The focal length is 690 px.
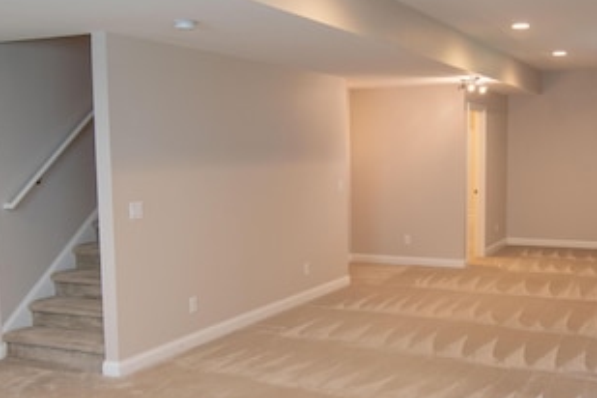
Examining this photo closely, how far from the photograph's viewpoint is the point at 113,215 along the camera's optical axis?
4813 millimetres

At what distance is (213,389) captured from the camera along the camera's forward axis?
448 centimetres

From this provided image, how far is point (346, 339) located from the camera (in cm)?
549

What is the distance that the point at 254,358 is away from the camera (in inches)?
200

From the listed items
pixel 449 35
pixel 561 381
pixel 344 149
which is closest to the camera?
pixel 561 381

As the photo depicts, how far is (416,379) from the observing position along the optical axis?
4.46 meters

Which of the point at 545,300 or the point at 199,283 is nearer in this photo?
the point at 199,283

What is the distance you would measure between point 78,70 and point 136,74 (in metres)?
1.31

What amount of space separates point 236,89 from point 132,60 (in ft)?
3.79

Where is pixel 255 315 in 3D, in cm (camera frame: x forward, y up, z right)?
(616, -103, -35)

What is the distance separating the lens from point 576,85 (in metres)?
9.62

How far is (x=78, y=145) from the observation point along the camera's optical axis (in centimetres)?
612

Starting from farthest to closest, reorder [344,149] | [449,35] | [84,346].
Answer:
1. [344,149]
2. [449,35]
3. [84,346]

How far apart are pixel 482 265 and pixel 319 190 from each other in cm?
269

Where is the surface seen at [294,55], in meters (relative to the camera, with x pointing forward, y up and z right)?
(5.58, 1.14, -0.01)

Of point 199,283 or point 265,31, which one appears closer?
point 265,31

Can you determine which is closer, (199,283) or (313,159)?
(199,283)

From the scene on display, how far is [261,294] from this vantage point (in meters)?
6.28

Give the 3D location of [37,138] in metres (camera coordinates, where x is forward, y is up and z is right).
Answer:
(5.71, 0.47, -1.99)

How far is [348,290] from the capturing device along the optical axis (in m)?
7.38

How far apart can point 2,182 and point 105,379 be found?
1719 millimetres

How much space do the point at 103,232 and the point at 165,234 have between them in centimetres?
53

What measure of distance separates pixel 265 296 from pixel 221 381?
175cm
